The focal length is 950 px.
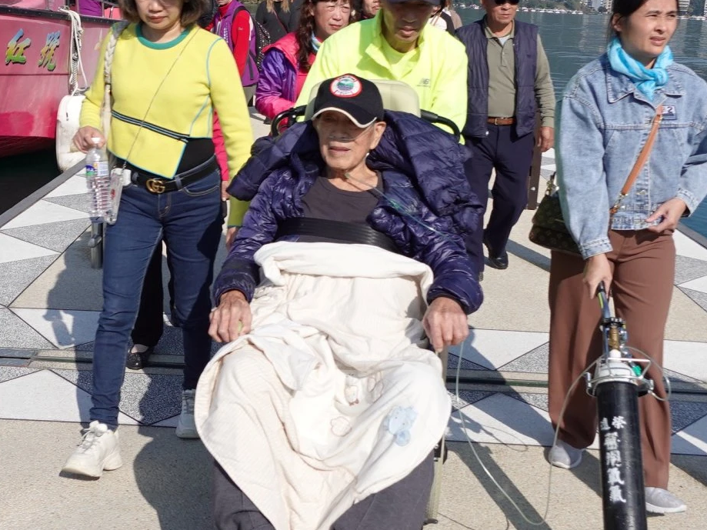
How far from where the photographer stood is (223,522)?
2.56 m

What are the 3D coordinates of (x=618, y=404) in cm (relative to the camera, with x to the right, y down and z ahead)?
(77, 40, 283)

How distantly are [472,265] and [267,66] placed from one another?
7.82 ft

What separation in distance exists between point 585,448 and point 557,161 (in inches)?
45.2

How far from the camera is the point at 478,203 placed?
128 inches

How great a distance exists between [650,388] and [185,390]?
5.89ft

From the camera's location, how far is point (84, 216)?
7.20 meters

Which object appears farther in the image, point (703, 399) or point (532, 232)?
point (703, 399)

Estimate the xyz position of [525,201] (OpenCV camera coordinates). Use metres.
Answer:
(1.04, -0.39, 5.88)

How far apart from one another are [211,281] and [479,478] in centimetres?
128

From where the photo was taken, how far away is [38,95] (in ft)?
37.1

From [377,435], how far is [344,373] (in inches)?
14.1

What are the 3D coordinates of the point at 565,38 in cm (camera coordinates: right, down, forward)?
(1338, -1434, 6060)

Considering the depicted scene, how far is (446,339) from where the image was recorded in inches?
111

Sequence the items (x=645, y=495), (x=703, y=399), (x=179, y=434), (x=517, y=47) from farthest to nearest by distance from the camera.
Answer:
(x=517, y=47) → (x=703, y=399) → (x=179, y=434) → (x=645, y=495)

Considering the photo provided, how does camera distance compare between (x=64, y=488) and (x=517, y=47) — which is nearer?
(x=64, y=488)

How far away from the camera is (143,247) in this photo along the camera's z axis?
3.53 metres

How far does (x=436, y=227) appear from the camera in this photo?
3.12 m

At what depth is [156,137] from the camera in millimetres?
3427

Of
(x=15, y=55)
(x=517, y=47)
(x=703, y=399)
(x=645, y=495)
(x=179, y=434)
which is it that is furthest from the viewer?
(x=15, y=55)

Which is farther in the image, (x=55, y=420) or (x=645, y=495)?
(x=55, y=420)

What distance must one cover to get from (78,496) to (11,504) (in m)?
0.22

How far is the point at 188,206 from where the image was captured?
3547 millimetres
